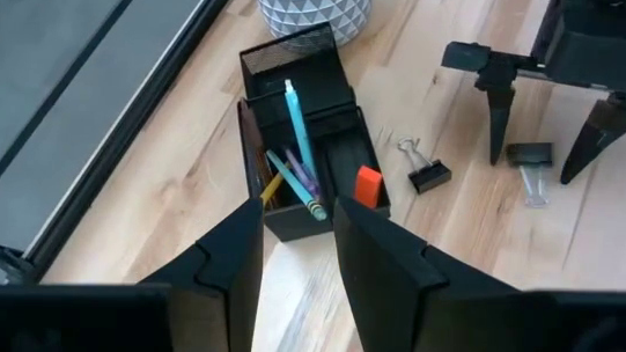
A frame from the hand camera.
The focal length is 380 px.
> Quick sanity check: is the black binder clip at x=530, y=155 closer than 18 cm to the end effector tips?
No.
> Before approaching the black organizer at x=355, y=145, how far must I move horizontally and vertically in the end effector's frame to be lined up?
7.7 cm to the right, 6.8 cm down.
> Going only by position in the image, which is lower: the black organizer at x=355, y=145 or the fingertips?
The fingertips.
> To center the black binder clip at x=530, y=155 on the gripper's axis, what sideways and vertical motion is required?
22.2 cm to the right, 6.2 cm down.
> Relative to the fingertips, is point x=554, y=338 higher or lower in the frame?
Lower.
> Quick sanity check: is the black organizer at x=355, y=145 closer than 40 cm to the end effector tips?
Yes.
